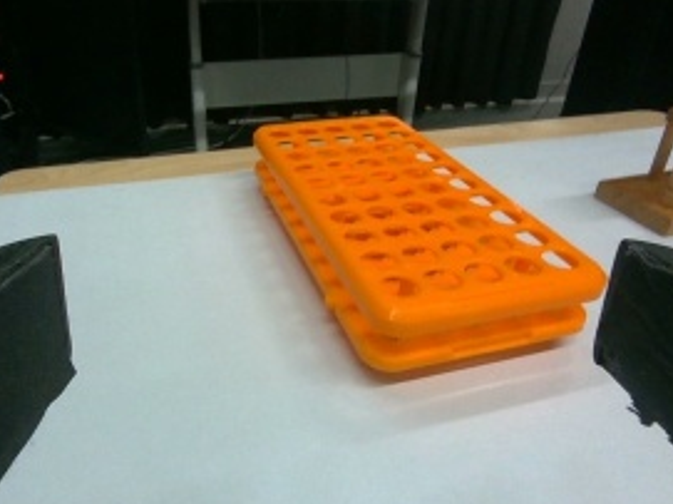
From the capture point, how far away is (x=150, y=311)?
29.8 centimetres

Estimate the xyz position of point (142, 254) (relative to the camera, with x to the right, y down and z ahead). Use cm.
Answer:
(-12.8, 0.2, 34.5)

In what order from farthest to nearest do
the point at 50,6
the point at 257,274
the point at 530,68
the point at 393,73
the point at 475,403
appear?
the point at 530,68 > the point at 393,73 > the point at 50,6 > the point at 257,274 > the point at 475,403

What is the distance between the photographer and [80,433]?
22.6cm

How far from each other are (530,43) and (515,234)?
8.578ft

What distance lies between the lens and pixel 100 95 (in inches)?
65.08

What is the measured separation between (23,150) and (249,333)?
1.773 m

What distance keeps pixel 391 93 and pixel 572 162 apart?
1549 mm

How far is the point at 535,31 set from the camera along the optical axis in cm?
257.5

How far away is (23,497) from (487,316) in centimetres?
20.8

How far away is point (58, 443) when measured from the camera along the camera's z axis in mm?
221

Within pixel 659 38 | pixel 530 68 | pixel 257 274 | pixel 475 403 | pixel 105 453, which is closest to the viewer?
pixel 105 453

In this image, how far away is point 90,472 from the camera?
0.693 feet

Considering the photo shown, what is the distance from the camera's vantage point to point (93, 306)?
0.978 feet

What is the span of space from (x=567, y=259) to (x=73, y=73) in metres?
1.800

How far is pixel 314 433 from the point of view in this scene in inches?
9.46

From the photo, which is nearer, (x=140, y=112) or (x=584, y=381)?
(x=584, y=381)

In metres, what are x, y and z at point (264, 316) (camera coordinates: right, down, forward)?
(-0.041, 0.037, 0.304)

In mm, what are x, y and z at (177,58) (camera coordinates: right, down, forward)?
(-630, -767, 2059)

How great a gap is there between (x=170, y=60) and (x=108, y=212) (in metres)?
1.879

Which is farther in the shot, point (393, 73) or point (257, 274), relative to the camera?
point (393, 73)

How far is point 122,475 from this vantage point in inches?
8.36
